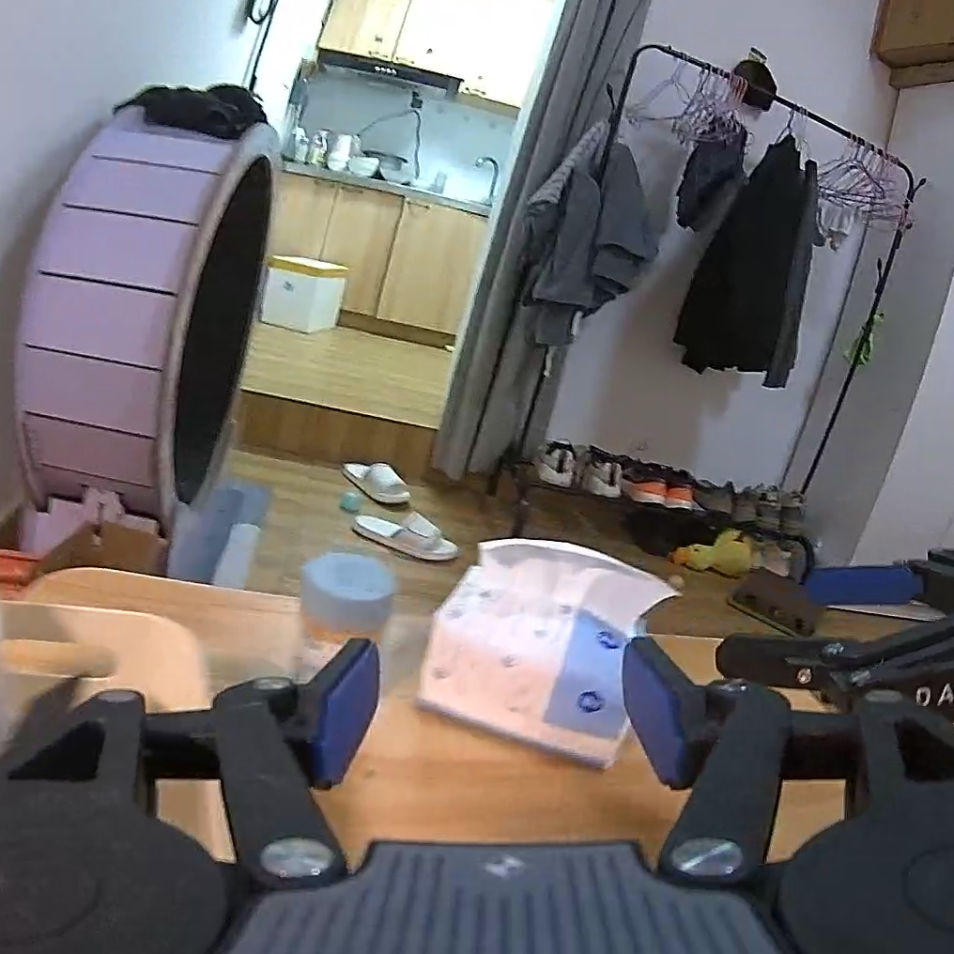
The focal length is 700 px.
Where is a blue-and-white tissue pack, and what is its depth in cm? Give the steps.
Location: (533, 630)
Edge pixels: (508, 735), (575, 546)
Apparent span = sqrt((575 - 508)^2 + (735 - 546)^2) = 201 px
True span ≈ 11.2 cm
Distance from the camera = focal length * true span / apparent span = 700 * 11.2 / 201 = 39.0 cm
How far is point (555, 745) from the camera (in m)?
0.364
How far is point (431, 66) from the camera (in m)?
3.200
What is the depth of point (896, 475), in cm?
184.5
